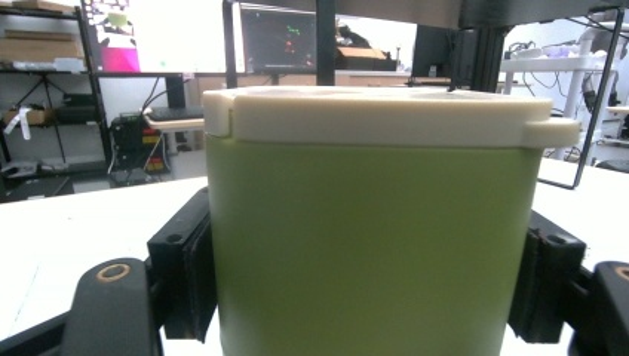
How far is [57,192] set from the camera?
49.21 inches

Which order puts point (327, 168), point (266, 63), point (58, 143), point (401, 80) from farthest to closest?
point (401, 80) → point (58, 143) → point (266, 63) → point (327, 168)

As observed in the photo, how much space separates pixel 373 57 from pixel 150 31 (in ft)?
7.015

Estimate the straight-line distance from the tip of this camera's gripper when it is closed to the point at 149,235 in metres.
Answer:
0.218

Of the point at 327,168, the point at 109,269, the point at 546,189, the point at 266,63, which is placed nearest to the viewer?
the point at 327,168

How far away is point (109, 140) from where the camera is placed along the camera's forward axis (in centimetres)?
240.3

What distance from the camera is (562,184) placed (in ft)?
1.326

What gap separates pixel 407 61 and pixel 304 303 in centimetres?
351.1

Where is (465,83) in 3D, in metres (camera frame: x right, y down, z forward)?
(0.900, -0.570, 1.926)

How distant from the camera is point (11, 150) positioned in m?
2.340

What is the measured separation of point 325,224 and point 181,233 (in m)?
0.035

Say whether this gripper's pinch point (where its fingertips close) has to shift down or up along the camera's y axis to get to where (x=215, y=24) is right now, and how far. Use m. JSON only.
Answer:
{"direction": "up", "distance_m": 0.676}

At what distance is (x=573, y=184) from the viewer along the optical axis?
1.301 ft

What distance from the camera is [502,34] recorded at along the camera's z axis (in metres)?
1.301

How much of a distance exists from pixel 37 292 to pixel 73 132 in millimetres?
2898

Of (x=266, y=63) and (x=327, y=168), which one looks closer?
(x=327, y=168)

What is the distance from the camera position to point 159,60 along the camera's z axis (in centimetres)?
130.9

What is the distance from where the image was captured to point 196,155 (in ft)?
5.262

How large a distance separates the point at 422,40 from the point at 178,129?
4.797 feet

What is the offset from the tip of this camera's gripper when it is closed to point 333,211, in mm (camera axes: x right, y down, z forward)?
(-7, -3, -65)

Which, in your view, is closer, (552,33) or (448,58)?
(448,58)

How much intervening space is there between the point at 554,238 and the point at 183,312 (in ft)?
0.260

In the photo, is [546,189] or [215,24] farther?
[215,24]

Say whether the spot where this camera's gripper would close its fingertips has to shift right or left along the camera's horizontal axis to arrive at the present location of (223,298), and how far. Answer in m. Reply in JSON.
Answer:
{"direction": "left", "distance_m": 0.025}

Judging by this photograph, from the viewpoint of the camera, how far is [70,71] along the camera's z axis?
2185 millimetres

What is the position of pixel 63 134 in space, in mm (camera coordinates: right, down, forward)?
(-1949, -345, 2471)

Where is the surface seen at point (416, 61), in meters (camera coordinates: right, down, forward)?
(0.595, -0.690, 1.891)
